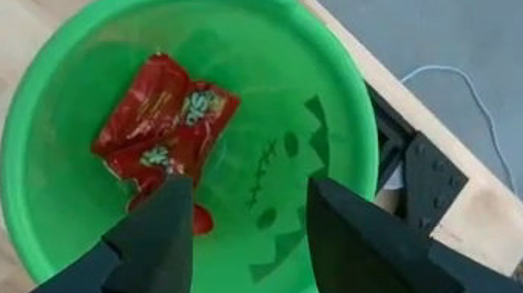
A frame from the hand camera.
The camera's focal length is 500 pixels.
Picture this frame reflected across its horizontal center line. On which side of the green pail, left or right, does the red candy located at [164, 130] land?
Left.
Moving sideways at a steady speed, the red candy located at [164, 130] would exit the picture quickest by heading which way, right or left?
Left.
